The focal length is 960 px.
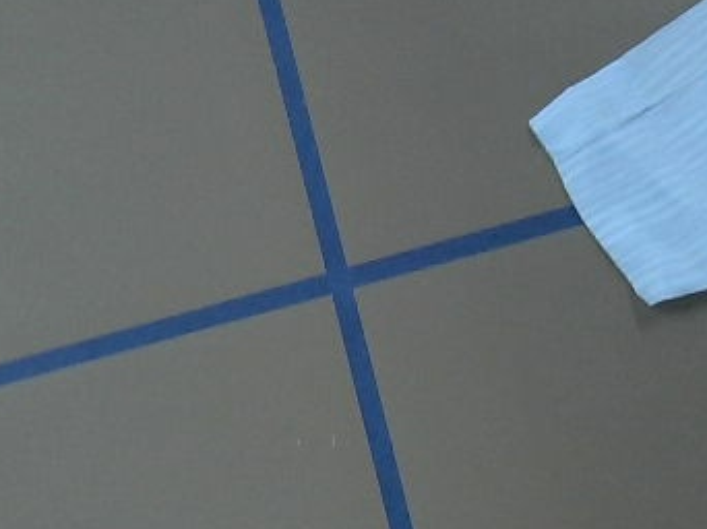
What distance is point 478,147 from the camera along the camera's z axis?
0.438 meters

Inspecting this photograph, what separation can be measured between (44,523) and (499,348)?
0.222 meters

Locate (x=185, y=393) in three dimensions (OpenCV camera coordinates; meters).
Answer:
(-0.077, 0.059, 0.440)

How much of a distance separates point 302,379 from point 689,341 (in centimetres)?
17.2

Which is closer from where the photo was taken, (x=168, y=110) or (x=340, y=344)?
(x=340, y=344)

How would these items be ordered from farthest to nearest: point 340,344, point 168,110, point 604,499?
point 168,110 → point 340,344 → point 604,499

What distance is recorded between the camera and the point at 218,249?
0.448 metres

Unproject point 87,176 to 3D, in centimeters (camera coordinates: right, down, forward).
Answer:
(-12.5, -4.1, 46.2)

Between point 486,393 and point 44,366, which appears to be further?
point 44,366

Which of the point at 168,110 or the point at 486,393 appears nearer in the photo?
the point at 486,393

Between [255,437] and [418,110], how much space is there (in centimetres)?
16.6

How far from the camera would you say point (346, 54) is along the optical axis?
454mm

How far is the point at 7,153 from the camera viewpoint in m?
0.469

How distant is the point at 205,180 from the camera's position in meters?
0.454

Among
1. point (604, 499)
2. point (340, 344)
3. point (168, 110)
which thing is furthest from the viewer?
point (168, 110)

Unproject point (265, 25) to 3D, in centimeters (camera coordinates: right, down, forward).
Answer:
(-4.1, -11.2, 46.1)

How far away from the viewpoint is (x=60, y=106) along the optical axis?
469mm

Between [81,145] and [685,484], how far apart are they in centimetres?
31.6

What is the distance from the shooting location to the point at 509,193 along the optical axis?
17.06 inches

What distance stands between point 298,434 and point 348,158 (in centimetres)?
12.8

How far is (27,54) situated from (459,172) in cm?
21.5

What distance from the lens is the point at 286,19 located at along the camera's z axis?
0.460 m

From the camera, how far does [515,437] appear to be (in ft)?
1.366
